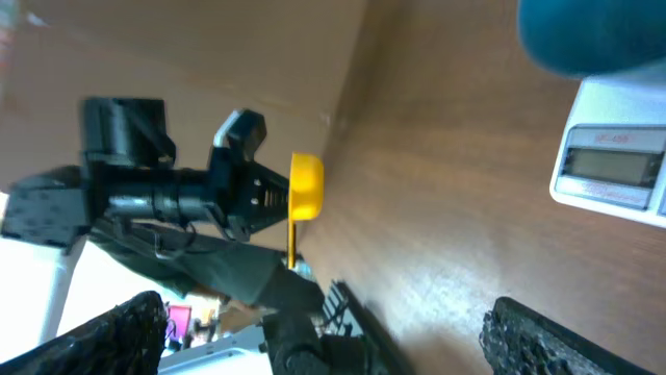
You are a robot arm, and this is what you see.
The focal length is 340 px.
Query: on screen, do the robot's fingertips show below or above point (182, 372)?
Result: above
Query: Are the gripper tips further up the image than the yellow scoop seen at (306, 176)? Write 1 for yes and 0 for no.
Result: 0
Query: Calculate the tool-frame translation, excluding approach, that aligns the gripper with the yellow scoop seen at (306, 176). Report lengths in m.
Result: 0.023 m left, 0.047 m down
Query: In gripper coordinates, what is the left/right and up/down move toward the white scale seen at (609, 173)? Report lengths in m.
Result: 0.202 m right, 0.021 m down
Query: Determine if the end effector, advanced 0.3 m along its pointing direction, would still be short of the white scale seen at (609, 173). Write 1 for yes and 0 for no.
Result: 0
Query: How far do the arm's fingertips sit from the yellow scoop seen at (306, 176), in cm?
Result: 21.6 cm
